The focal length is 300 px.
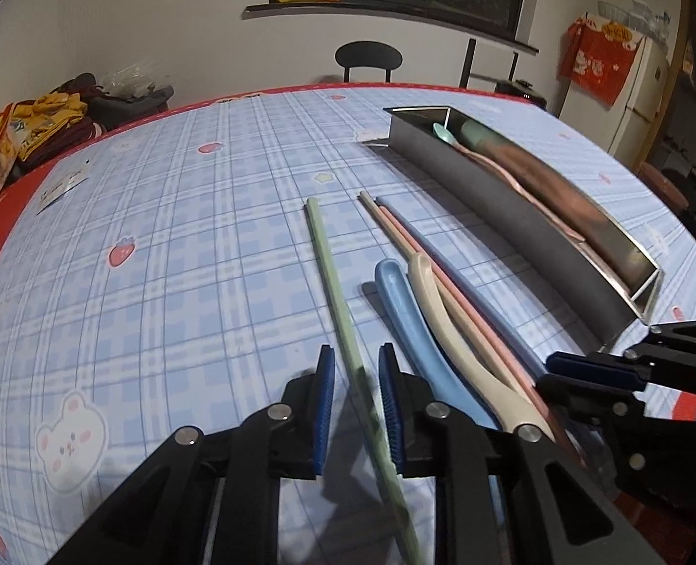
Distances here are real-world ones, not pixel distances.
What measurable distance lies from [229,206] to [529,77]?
1.970 meters

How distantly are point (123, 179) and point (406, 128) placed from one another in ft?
0.980

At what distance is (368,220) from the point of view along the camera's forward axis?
0.208 m

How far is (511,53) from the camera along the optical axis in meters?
1.119

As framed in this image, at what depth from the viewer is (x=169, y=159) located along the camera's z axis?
0.872 ft

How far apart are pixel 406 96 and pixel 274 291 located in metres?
0.440

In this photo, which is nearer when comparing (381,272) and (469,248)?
(381,272)

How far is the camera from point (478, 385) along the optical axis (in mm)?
124

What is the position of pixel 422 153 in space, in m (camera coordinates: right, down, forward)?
(0.066, -0.116, 0.248)

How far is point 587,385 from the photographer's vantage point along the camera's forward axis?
0.333 feet

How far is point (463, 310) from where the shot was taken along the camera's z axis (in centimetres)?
15.7

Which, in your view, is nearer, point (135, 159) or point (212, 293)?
point (212, 293)

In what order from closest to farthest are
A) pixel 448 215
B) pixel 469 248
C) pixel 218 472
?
pixel 218 472 < pixel 469 248 < pixel 448 215

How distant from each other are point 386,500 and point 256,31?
129.6cm

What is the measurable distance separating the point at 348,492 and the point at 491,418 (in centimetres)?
7.0

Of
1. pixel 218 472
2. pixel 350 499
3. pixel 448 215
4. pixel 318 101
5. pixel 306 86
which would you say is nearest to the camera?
pixel 218 472

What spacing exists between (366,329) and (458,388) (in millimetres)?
55

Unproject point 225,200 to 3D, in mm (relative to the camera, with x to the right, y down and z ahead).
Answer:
(-96, -64, 218)

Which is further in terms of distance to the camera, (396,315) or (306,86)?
(306,86)

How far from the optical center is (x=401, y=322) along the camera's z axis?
0.147 meters

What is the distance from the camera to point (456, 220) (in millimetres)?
215

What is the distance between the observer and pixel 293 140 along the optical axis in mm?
291

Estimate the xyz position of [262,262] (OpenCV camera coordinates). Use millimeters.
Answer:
(-52, -12, 178)
